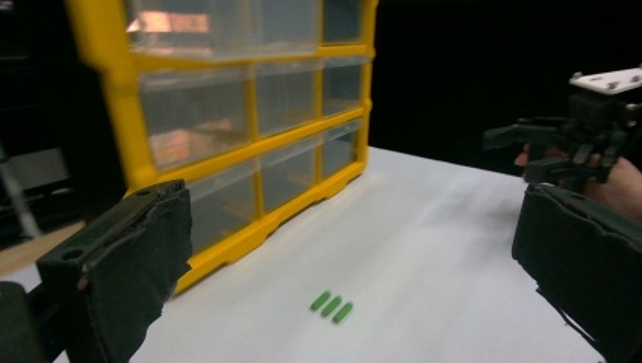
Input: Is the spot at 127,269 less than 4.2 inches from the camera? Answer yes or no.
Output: yes
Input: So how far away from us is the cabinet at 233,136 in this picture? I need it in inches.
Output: Depth: 13 inches.
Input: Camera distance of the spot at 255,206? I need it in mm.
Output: 386 millimeters.
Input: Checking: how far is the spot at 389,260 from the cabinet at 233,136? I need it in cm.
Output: About 21 centimeters apart.
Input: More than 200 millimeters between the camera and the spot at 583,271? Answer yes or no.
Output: no
